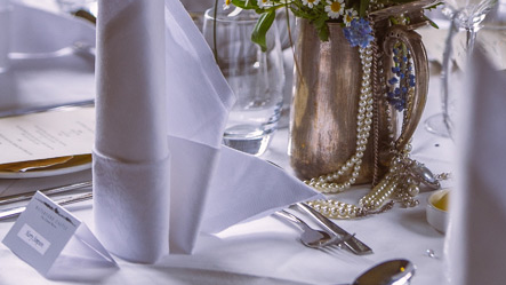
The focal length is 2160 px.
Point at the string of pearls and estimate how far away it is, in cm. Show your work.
Location: (350, 171)
Endpoints: (363, 216), (372, 40)
Size in pixels = √((372 - 363)² + (216 - 40)²) = 176 px
Real size ≈ 12.2 cm
Distance = focal length · real size / size in pixels = 2160 · 12.2 / 176 = 149.7 cm
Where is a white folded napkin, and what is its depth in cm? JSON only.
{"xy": [162, 105], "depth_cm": 140.7}
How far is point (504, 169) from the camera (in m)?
1.138
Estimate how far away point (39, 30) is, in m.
1.778
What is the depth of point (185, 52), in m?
1.441
